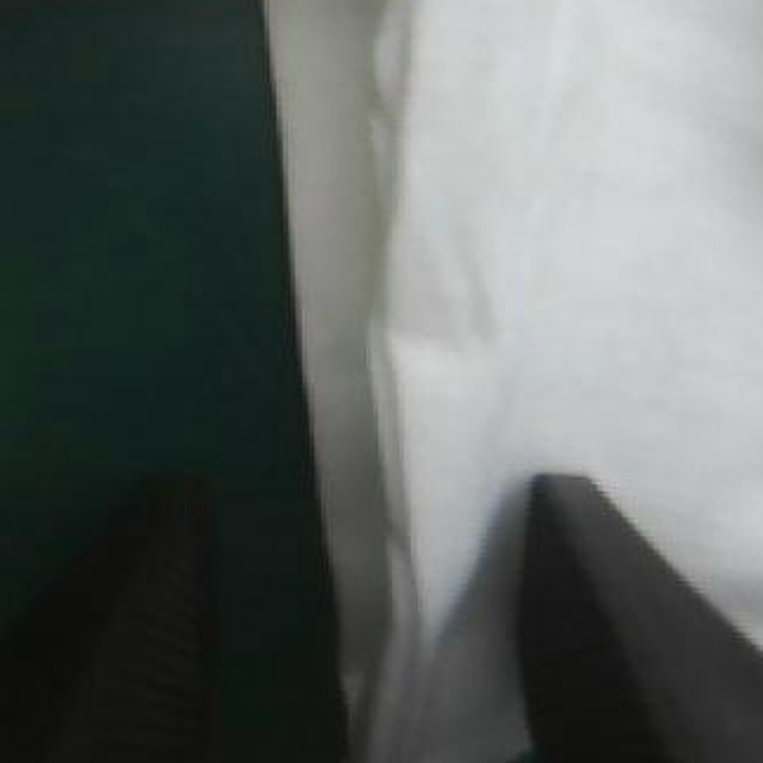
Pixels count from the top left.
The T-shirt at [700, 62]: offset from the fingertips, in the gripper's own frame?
32 mm right, 48 mm up, 16 mm forward
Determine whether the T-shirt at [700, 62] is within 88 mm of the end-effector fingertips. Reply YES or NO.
YES
